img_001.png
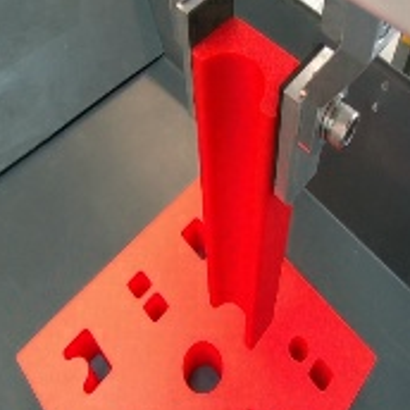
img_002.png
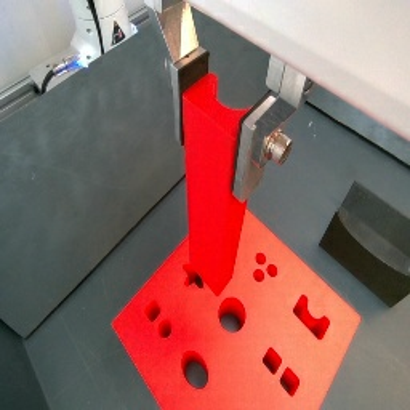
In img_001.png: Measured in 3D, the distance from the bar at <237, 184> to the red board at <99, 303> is 9.1in.
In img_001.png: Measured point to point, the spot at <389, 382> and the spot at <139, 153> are 14.0in apart.
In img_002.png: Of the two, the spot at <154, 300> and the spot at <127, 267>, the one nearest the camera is the spot at <154, 300>.
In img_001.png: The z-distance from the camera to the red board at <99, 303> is 13.7in.
